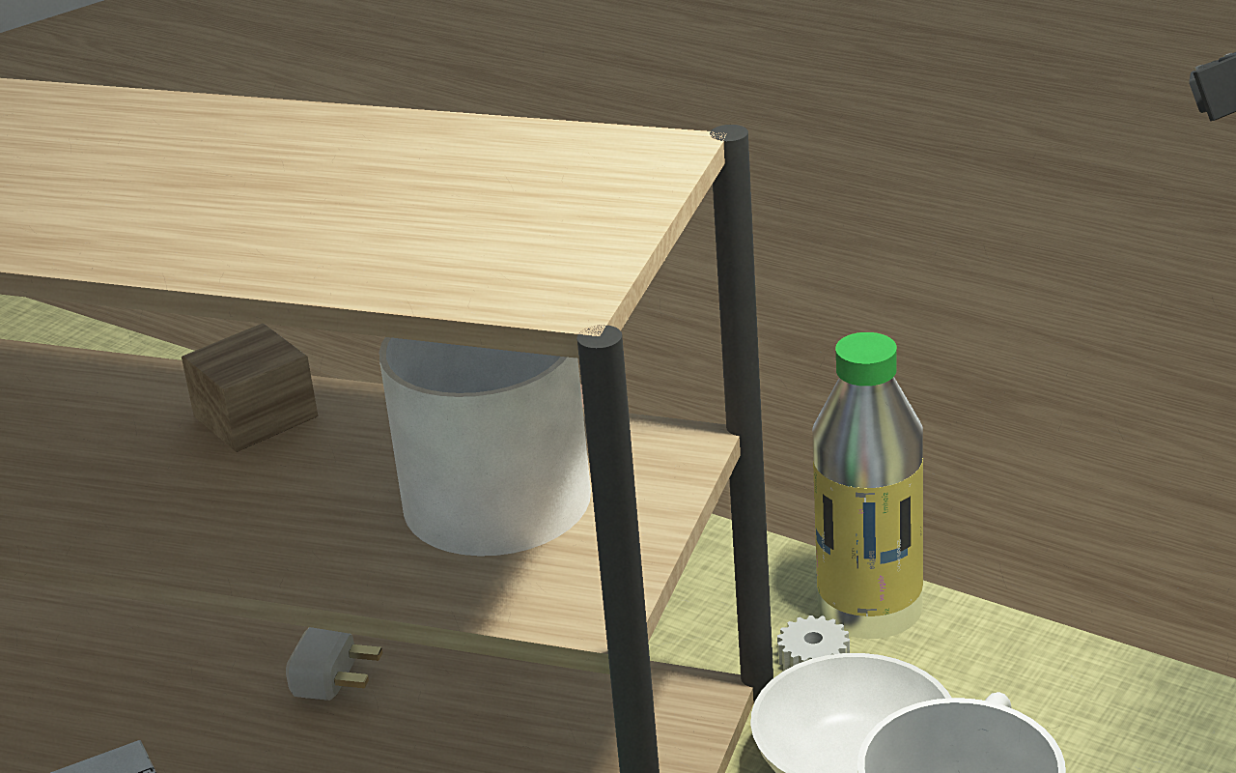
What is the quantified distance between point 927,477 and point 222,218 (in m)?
1.52

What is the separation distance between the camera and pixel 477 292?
0.83 m

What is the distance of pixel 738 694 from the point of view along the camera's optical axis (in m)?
1.09

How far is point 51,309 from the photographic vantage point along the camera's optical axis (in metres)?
1.50

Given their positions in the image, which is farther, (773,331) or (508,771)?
(773,331)

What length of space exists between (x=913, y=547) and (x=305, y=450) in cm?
31.7

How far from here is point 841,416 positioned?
1.07 metres

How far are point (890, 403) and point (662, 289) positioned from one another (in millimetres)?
1655

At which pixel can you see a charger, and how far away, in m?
(326,664), 1.094 m

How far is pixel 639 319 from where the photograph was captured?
2.66 m

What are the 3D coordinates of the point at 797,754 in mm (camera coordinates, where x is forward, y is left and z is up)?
(1053, -87, -179)

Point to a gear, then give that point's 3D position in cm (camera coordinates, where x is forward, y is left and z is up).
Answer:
(810,641), at (112.2, -10.0, -13.2)

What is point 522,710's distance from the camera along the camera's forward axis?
1087 millimetres

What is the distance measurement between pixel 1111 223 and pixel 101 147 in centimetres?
200.6

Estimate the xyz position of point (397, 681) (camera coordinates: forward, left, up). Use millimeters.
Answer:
(1114, 114, -152)

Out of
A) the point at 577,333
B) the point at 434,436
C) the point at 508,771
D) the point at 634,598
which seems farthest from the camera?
the point at 508,771

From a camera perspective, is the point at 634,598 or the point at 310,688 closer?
the point at 634,598

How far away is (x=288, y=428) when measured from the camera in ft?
3.42

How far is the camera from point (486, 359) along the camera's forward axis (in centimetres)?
98.7
